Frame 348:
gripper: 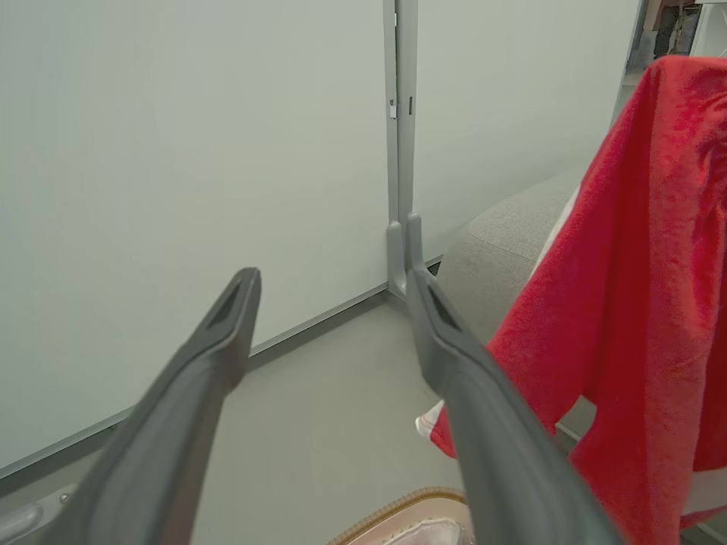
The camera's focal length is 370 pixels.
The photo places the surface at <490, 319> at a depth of 0.594 m.
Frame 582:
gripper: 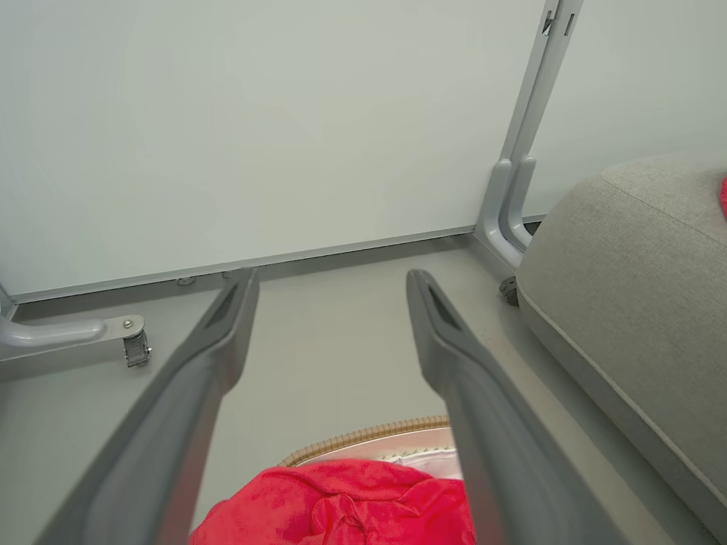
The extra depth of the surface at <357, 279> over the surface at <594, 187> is 0.291 m.
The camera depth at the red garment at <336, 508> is 0.338 m.
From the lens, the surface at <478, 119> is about 0.737 m away.
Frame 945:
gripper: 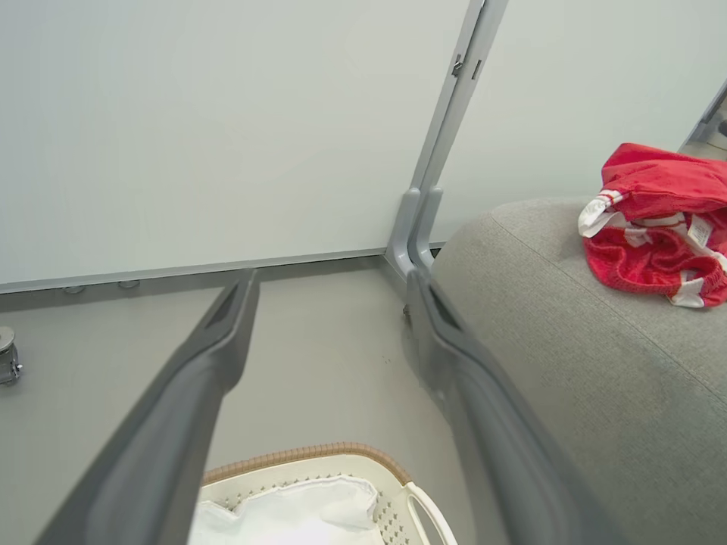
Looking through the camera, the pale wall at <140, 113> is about 0.511 m away.
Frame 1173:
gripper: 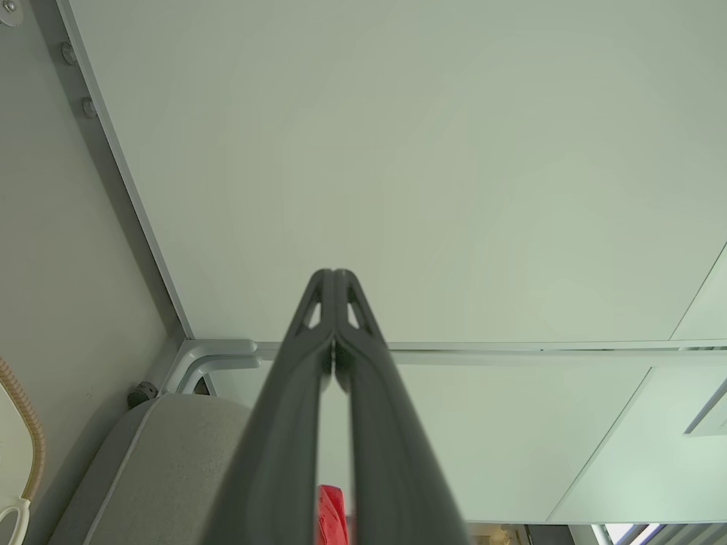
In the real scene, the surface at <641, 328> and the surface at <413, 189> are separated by 0.583 m, point to point.
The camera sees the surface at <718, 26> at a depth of 0.531 m.
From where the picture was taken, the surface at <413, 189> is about 0.682 m away.
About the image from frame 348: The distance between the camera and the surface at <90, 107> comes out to 0.458 m.
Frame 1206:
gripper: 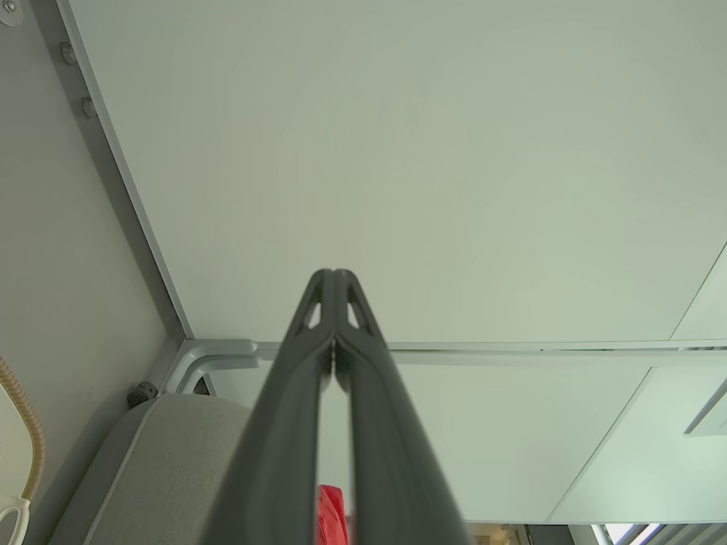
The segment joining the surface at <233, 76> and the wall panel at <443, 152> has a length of 0.372 m.
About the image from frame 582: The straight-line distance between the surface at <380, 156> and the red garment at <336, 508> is 0.581 m.
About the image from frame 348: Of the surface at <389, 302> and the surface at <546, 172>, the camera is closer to the surface at <389, 302>.
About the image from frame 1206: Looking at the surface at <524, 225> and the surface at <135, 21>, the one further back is the surface at <524, 225>.
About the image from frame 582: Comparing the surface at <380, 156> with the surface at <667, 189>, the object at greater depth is the surface at <380, 156>.
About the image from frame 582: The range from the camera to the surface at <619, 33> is 0.730 m.
